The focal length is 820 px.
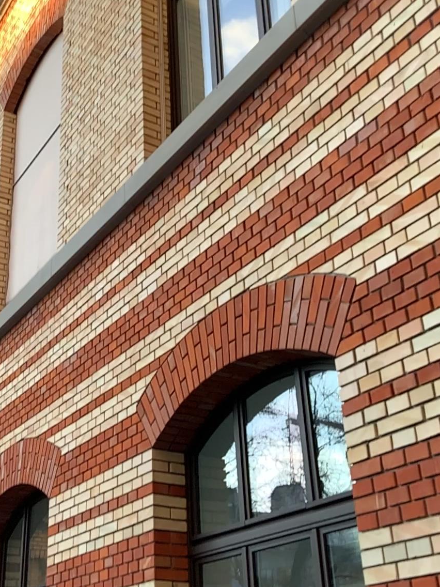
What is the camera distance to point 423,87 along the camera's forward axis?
3.70 metres

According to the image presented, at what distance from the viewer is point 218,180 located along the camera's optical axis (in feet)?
16.3

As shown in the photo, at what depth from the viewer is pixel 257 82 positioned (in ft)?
15.8

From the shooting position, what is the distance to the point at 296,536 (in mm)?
4135

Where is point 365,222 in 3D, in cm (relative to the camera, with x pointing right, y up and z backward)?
(67, 33, -384)

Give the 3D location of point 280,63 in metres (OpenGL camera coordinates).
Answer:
(0.34, 1.29, -4.66)

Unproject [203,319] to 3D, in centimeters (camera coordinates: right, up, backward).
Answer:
(-10, -15, -488)

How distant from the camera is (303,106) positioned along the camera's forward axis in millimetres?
4411

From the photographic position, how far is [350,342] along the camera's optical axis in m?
3.77

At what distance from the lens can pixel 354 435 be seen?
3.64m

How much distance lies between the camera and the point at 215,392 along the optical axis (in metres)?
4.75

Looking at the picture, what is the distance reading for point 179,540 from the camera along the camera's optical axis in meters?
4.88
